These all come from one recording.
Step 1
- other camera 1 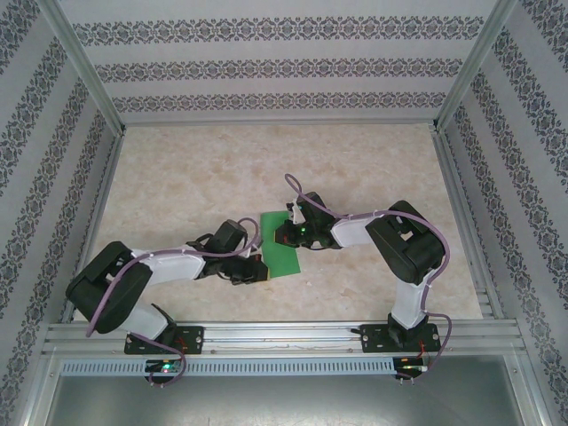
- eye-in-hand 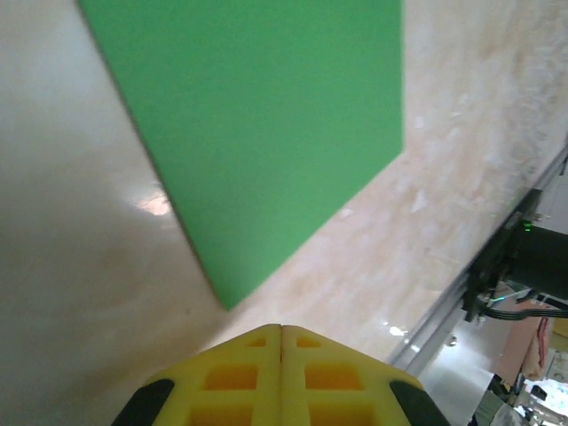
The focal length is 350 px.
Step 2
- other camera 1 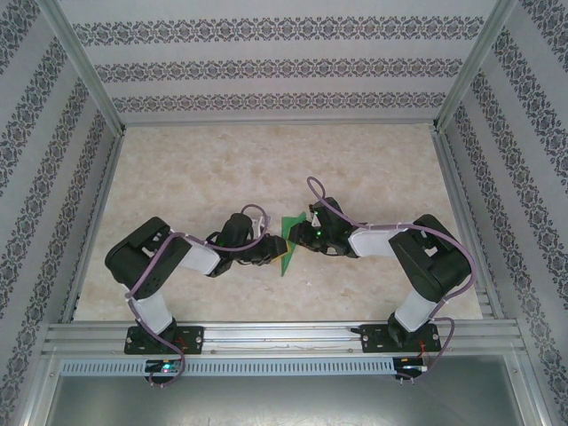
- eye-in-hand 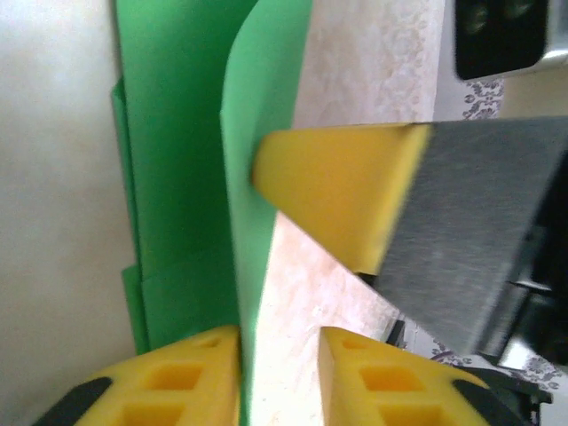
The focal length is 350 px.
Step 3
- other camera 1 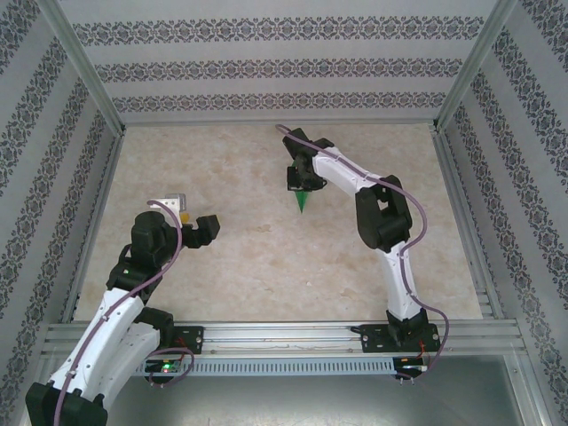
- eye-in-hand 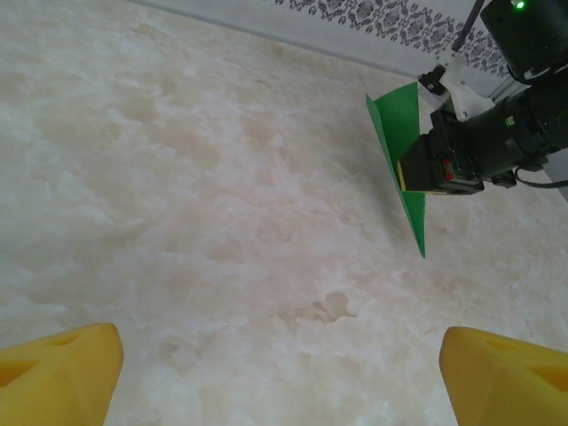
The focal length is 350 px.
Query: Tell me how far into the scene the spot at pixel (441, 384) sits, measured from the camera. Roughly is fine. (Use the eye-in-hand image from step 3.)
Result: Approx. 319 millimeters.
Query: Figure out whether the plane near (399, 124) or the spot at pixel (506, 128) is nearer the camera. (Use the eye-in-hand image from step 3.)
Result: The spot at pixel (506, 128).
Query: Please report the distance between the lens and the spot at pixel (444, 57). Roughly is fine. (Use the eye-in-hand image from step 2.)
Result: Approx. 542 millimeters.
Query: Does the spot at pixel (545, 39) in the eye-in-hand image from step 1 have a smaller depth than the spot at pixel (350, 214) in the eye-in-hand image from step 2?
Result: No.
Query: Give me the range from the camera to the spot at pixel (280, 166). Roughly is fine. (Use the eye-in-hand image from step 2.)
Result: Approx. 85 millimeters.
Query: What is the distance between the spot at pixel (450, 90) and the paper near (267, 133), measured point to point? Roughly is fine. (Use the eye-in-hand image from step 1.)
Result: Approx. 116 millimeters.
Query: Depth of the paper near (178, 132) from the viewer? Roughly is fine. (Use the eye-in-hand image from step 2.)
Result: Approx. 91 millimeters.
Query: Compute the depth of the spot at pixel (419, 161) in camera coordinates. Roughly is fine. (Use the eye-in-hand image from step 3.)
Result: Approx. 343 millimeters.
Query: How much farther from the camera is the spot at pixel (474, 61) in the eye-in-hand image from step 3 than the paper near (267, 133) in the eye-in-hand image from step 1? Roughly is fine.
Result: 652 millimeters.
